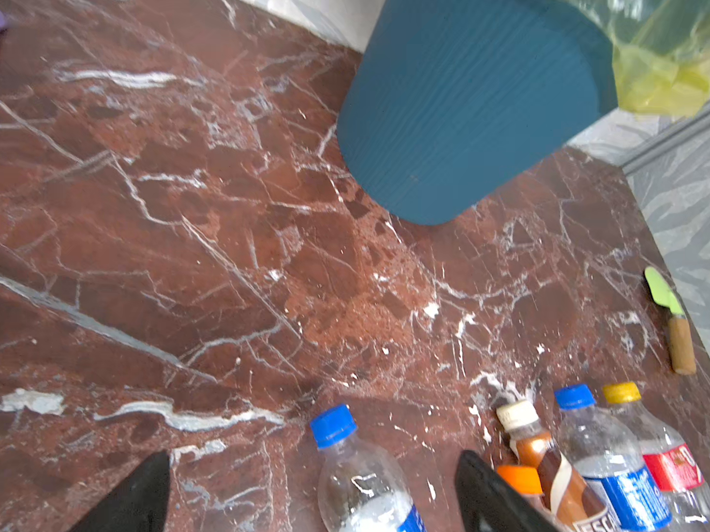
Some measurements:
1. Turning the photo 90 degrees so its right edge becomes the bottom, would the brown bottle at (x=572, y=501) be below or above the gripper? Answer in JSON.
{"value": "below"}
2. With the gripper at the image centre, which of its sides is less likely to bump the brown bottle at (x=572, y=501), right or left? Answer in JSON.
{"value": "left"}
